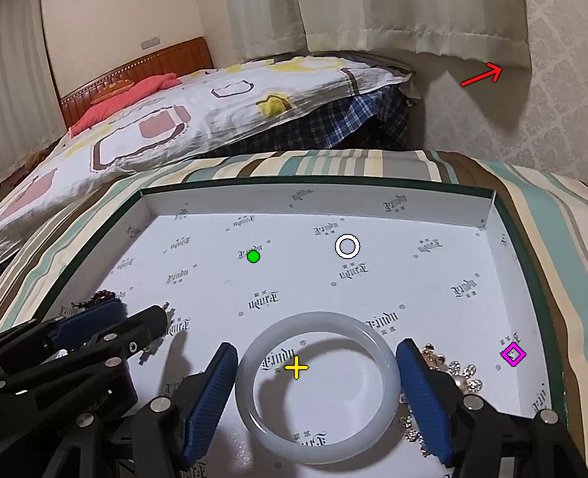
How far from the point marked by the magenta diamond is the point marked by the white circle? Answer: around 13.0 cm
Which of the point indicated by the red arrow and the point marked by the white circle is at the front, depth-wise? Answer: the point marked by the white circle
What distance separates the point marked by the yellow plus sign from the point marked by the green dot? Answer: around 9.4 cm
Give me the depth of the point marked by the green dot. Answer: around 20.5 cm
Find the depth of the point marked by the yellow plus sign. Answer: around 13.3 cm
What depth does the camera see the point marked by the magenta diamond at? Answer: around 10.9 cm
